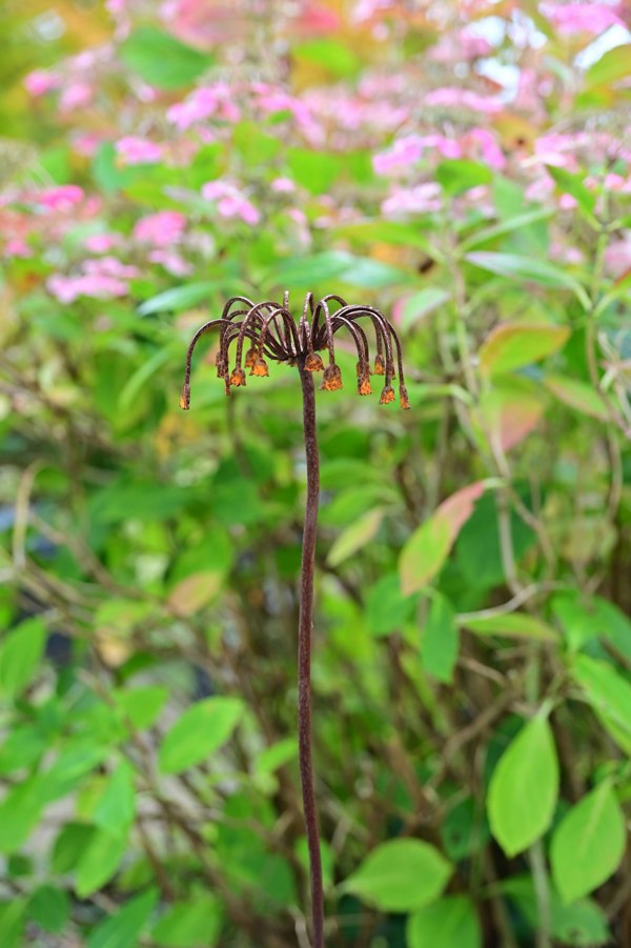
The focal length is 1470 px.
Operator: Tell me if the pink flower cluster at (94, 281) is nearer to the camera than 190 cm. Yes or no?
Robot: yes
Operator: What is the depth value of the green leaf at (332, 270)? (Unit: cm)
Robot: 100.6 cm
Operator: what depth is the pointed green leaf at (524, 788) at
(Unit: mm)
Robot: 999 mm
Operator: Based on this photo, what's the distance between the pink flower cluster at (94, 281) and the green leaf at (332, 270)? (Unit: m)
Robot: 0.240 m
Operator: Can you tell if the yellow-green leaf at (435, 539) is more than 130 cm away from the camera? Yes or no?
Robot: no
